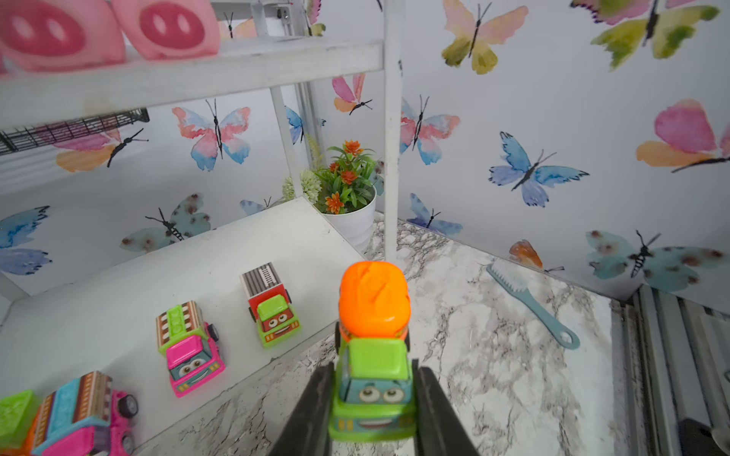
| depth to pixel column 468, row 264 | 48 cm. |
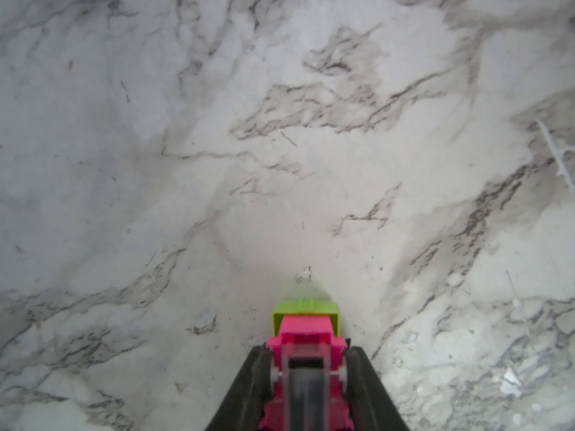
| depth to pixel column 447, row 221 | 10 cm. |
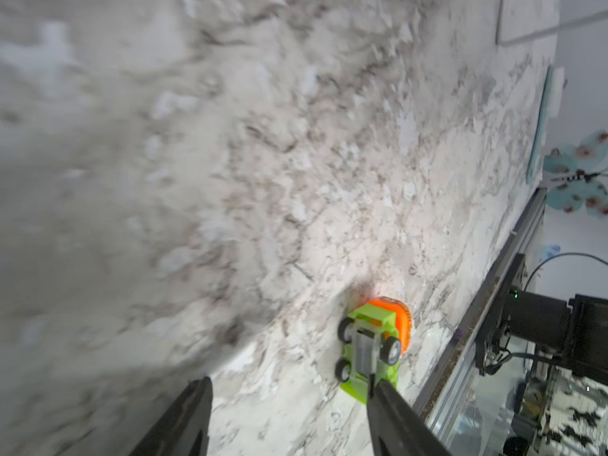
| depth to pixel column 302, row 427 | 14 cm. |
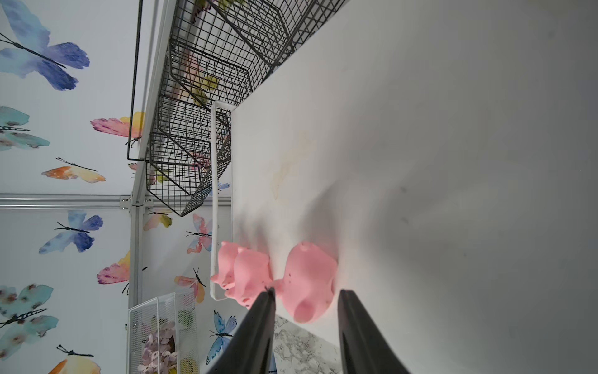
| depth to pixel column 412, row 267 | 10 cm. |
